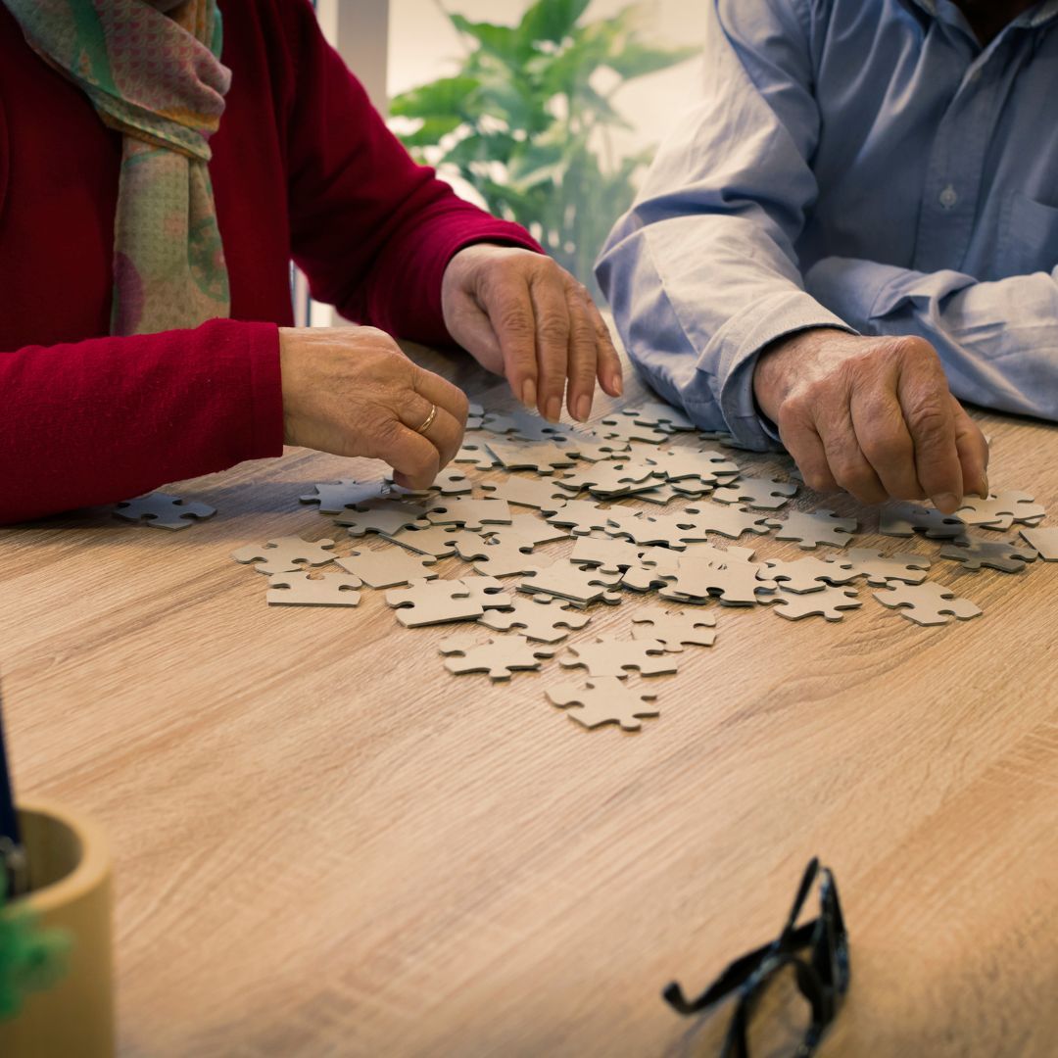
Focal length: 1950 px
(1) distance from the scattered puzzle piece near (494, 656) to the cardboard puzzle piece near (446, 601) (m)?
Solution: 0.052 metres
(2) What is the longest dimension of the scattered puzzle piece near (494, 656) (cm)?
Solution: 4.5 centimetres
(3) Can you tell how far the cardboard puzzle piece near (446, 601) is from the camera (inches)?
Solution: 33.0 inches
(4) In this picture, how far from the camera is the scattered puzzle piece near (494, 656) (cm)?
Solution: 79.6 centimetres
